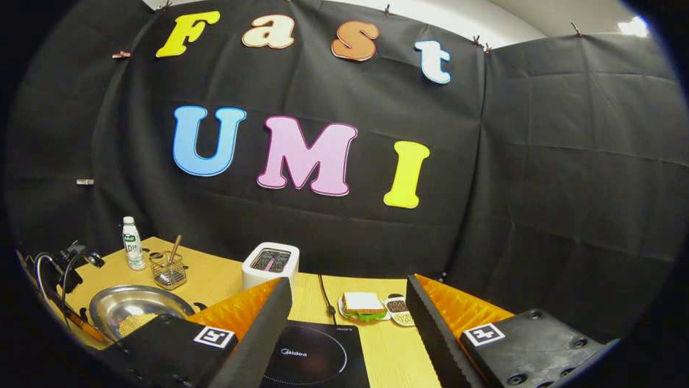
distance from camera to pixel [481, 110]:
990 mm
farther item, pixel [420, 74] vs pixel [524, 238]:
pixel [420, 74]
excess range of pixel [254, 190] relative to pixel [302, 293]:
207 mm
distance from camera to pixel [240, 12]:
722 mm
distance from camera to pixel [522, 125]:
774 mm
